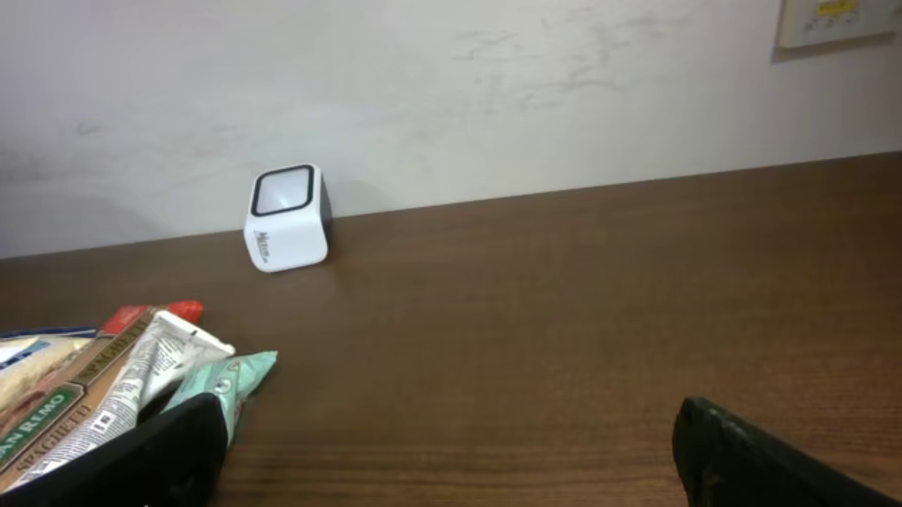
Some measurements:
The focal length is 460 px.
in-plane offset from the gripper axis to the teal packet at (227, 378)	left by 0.157 metres, down by 0.145 metres
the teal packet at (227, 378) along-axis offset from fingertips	0.184 metres
